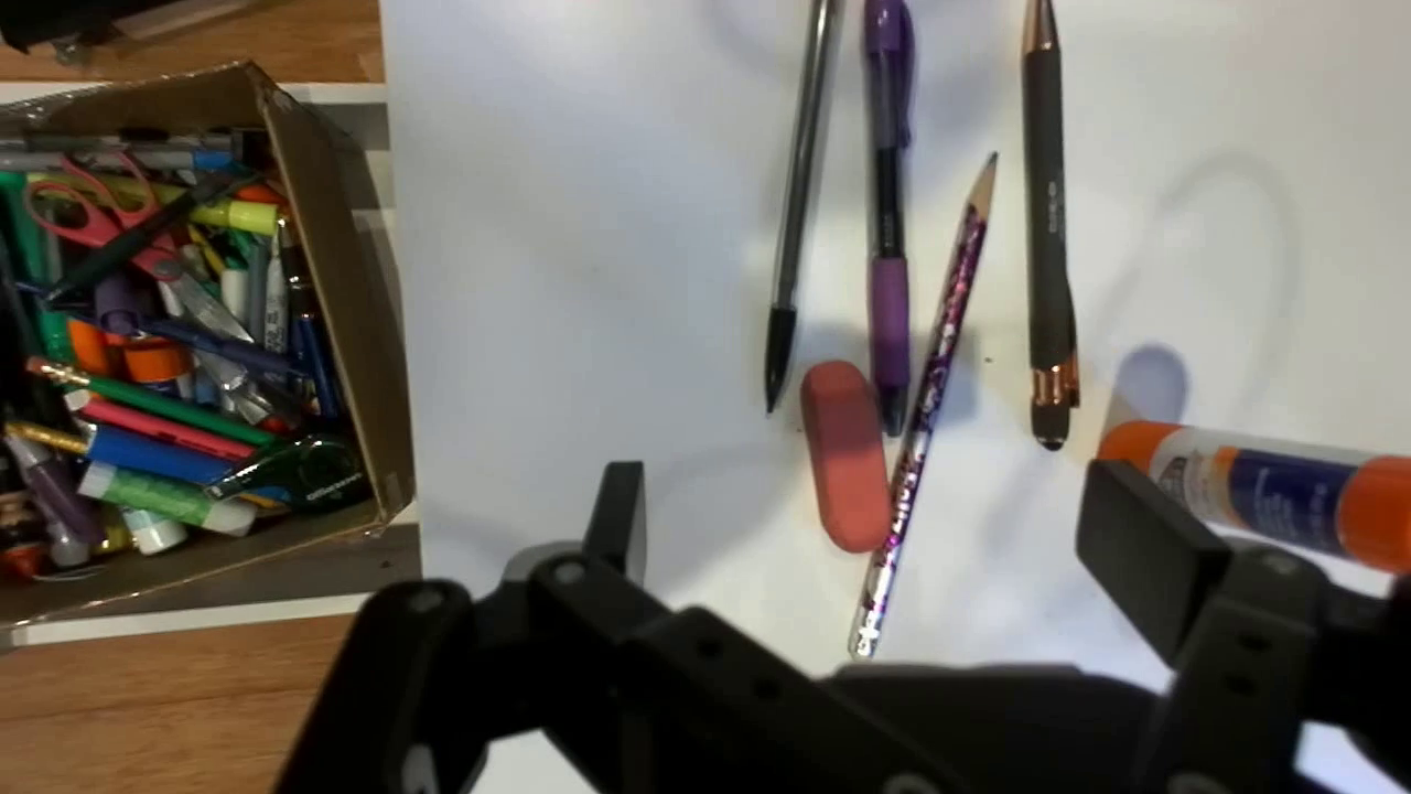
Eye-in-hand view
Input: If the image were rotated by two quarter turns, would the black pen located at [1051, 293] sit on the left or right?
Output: left
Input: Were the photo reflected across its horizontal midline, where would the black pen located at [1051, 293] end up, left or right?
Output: right
